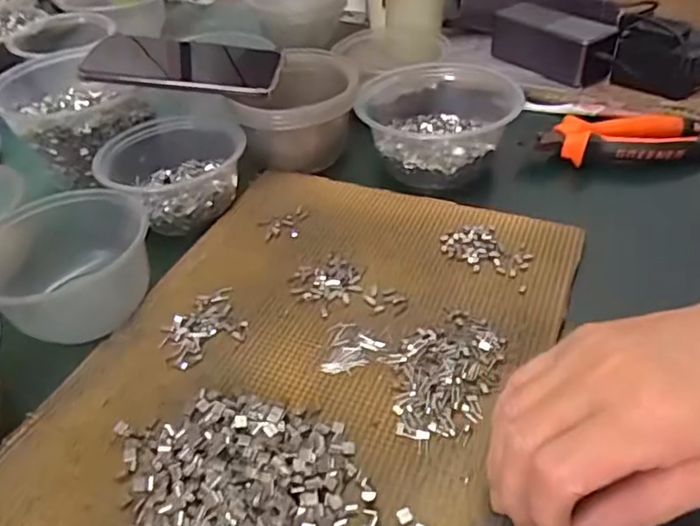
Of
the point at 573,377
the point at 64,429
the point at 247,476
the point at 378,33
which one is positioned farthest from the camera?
the point at 378,33

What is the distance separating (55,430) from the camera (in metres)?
0.329

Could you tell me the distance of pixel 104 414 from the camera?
0.336 metres

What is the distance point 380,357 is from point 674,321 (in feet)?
0.518

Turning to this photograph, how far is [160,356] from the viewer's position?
36.2 cm

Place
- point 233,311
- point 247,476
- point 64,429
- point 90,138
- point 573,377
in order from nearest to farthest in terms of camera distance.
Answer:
point 573,377 < point 247,476 < point 64,429 < point 233,311 < point 90,138

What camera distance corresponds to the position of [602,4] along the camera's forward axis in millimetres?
649

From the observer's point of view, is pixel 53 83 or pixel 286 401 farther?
pixel 53 83

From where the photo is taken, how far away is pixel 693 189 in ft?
1.663

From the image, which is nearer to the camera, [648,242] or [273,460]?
[273,460]

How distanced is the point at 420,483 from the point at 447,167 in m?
0.268

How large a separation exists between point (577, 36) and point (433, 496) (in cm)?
48.3

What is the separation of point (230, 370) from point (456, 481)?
0.476 ft

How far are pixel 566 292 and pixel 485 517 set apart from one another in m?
0.163

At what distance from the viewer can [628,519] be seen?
227mm

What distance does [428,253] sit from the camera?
41.7 cm

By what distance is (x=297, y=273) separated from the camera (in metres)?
0.408

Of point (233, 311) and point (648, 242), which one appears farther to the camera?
point (648, 242)

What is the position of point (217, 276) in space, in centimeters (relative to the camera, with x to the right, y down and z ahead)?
(-9.4, 1.0, 41.4)

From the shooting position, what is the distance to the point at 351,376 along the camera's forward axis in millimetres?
340

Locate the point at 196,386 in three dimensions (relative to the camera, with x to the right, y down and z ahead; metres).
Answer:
(-0.090, 0.073, 0.343)

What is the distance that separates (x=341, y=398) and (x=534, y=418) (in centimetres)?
12.1

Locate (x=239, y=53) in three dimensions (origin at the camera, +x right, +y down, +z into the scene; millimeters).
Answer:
(-99, -188, 527)
